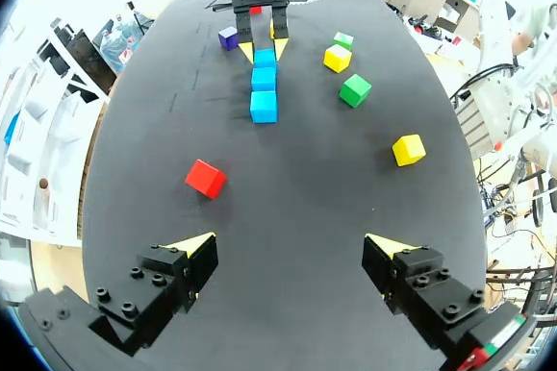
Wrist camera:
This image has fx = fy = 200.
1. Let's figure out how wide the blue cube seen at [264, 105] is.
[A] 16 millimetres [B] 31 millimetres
B
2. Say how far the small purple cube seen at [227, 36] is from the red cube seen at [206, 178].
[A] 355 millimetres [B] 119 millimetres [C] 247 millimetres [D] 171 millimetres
C
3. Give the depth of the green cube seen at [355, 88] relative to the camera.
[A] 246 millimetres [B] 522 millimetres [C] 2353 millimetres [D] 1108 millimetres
A
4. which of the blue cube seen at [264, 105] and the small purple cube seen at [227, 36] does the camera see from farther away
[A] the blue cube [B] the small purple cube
B
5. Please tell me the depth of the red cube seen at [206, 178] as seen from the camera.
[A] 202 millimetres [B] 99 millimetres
A
